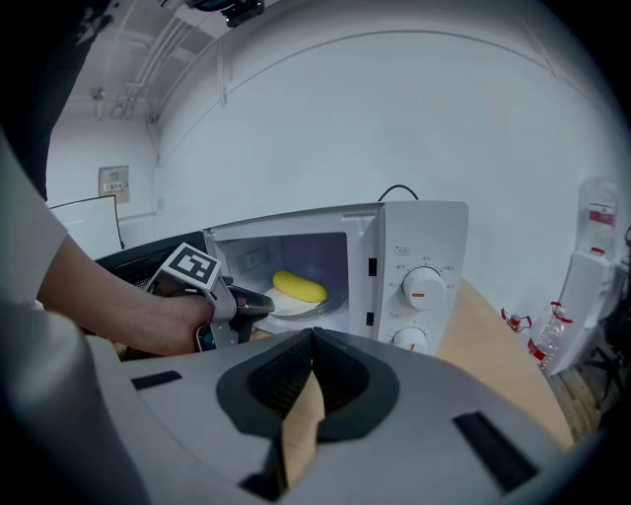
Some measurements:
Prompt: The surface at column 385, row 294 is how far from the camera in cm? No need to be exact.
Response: That's 14 centimetres.

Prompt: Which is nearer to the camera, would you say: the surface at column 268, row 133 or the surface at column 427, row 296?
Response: the surface at column 427, row 296

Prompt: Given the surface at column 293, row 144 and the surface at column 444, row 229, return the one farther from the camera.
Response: The surface at column 293, row 144 is farther.

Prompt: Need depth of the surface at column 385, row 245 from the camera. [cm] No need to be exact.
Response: Its depth is about 13 centimetres.

